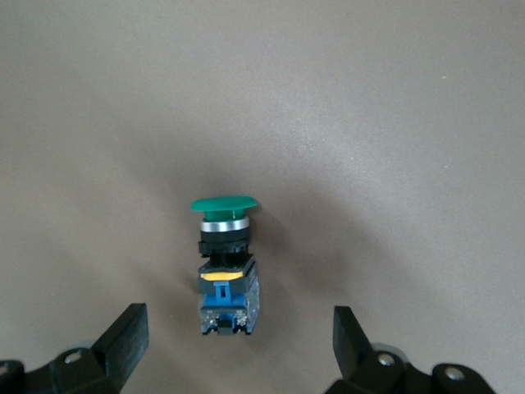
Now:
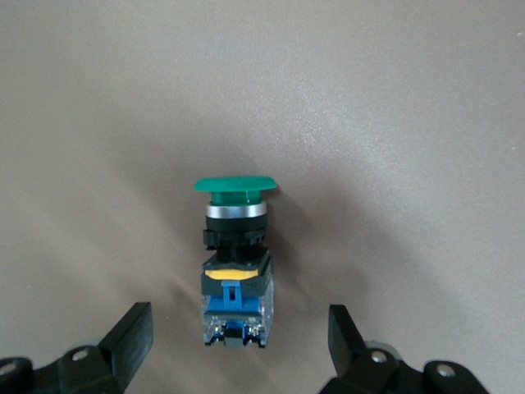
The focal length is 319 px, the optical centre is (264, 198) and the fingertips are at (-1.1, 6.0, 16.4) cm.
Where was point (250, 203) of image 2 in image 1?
[236, 219]
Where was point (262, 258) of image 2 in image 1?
[247, 262]
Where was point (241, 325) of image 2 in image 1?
[231, 317]
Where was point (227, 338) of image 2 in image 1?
[220, 328]
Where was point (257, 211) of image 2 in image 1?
[242, 225]
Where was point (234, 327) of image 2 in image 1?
[225, 319]
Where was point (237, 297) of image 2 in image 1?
[227, 294]
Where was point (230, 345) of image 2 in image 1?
[222, 333]
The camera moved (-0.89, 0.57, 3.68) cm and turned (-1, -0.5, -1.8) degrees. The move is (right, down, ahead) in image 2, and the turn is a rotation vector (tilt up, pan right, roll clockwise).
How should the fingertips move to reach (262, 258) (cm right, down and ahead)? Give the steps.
In image 1: (247, 262)
Lens distortion: small
Without the rotation = (247, 262) rotated by (1, 0.5, 1.8) degrees = (248, 256)
Shift in x = 248 - 262 = -14 px
Pixels from centre = 248 - 264 = -16 px
Depth = (focal length * move right - pixels from centre * move ahead) / shift = (319 * (-0.89) - (-16) * 3.68) / (-14) = (-283.91 - (-58.88)) / (-14) = -225.03 / (-14) = 16.1 cm
Right of the camera = (x - centre x) * depth / focal length = (262 - 264) * 16.1 / 319 = -0.1 cm
Down from the camera = (y - centre y) * depth / focal length = (258 - 198) * 16.1 / 319 = 3.0 cm
Offset = (right, down, depth) - fingertips = (-0.1, 3.0, 16.1) - (-1.1, 6.0, 16.4) = (1.0, -3.0, -0.3) cm
Between the fingers? no
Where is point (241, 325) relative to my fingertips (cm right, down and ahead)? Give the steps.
In image 1: (231, 317)
Lens distortion: small
Without the rotation = (231, 317) rotated by (1, 0.5, 1.8) degrees = (230, 310)
Shift in y = 310 - 325 = -15 px
Pixels from centre = 310 - 198 = 112 px
Depth = (focal length * move down - pixels from centre * move ahead) / shift = (319 * 0.57 - 112 * 3.68) / (-15) = (181.83 - 412.16) / (-15) = -230.33 / (-15) = 15.4 cm
Right of the camera = (x - centre x) * depth / focal length = (241 - 264) * 15.4 / 319 = -1.1 cm
Down from the camera = (y - centre y) * depth / focal length = (325 - 198) * 15.4 / 319 = 6.1 cm
Offset = (right, down, depth) - fingertips = (-1.1, 6.1, 15.4) - (-1.1, 6.0, 16.4) = (0.0, 0.1, -1.0) cm
Between the fingers? yes
